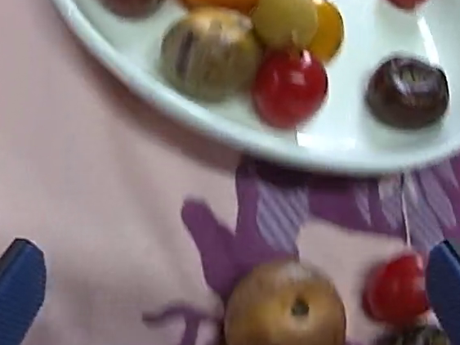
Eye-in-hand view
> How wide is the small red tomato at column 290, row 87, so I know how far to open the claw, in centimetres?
approximately 3.0 cm
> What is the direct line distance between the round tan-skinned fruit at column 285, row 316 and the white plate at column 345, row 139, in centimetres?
approximately 9.9 cm
